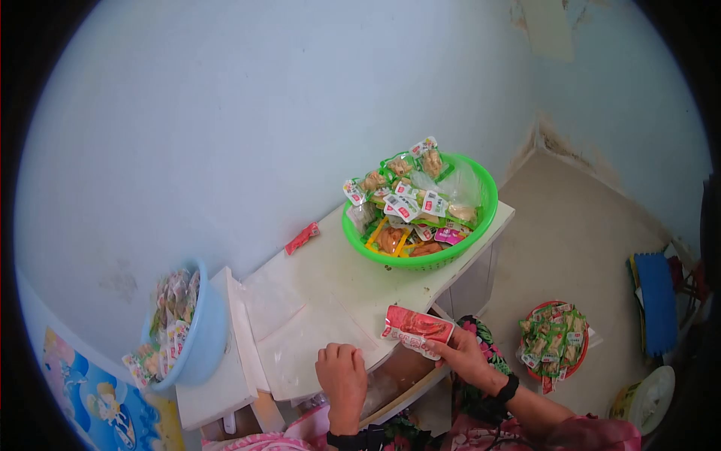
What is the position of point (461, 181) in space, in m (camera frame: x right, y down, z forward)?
(0.217, -0.120, 0.497)

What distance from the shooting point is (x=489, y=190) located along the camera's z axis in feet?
1.427

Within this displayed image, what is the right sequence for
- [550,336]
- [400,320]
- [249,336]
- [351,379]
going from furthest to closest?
[550,336], [249,336], [400,320], [351,379]

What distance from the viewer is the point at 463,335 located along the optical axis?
1.124ft

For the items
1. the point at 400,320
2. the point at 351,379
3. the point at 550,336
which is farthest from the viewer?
the point at 550,336

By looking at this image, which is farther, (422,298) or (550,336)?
(550,336)

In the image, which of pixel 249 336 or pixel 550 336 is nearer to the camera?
pixel 249 336

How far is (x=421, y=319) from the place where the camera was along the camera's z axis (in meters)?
0.403

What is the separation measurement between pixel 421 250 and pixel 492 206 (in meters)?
0.167

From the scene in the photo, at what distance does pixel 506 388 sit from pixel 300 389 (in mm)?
409

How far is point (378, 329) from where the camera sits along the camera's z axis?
0.444 m

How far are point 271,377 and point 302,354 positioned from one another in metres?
0.106

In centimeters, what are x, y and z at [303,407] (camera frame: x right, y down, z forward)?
(-15.6, 41.9, 42.5)

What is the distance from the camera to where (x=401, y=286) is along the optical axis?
0.500m

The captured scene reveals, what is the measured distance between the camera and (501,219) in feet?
1.647

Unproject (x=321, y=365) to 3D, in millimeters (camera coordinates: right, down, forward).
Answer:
(-84, 243, 369)

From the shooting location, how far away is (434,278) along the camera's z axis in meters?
0.481

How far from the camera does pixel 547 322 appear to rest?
2.263 feet

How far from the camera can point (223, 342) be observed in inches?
16.33

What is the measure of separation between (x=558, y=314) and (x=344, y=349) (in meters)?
0.905

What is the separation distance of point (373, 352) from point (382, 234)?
0.824ft

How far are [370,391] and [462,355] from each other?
0.906 ft

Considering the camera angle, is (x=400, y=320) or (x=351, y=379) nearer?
(x=351, y=379)
